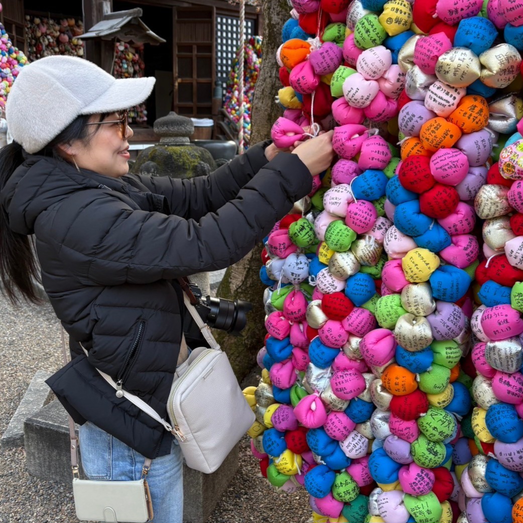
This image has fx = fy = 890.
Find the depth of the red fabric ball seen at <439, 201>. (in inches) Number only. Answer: 56.4
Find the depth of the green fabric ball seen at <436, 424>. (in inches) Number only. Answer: 59.6
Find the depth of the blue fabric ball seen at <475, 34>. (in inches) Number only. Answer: 53.3
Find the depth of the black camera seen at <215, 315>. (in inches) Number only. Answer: 69.8
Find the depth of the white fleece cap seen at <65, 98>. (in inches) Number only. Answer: 58.2
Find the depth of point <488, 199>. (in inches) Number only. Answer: 55.2
